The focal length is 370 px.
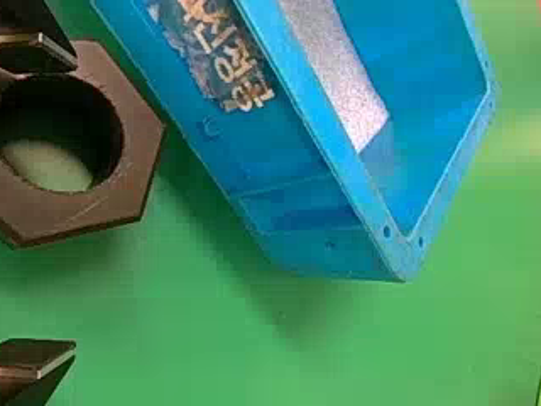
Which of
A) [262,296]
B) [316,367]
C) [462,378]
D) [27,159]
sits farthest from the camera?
[462,378]

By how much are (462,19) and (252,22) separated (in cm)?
23.1

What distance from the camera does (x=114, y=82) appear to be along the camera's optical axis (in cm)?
16.4

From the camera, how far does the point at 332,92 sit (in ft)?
1.073

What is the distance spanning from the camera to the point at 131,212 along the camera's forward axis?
0.538 ft

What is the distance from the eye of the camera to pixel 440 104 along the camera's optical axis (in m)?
0.345

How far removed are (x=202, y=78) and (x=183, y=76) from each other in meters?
0.015

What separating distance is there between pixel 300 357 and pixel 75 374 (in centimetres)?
16.3

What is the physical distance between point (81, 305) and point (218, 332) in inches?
3.54

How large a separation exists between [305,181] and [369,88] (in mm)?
206

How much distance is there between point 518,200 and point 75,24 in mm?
680

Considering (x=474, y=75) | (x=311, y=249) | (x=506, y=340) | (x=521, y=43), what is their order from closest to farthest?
(x=311, y=249) → (x=474, y=75) → (x=506, y=340) → (x=521, y=43)

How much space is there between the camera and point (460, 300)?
1.514ft

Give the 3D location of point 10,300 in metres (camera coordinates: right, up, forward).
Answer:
(-0.126, -0.047, 0.170)

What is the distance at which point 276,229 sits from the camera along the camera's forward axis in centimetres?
23.3

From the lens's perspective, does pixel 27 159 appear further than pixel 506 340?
No

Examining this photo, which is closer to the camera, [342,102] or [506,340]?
[342,102]

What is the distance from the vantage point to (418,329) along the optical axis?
39.5 cm

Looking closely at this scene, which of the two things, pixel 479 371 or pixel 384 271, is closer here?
pixel 384 271

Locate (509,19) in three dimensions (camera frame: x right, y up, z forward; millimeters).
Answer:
(449, 345, 704)

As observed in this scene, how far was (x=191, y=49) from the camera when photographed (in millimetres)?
202

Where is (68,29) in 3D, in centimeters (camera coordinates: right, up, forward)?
(-11.5, 9.8, 20.1)

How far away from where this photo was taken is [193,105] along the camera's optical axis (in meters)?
0.225
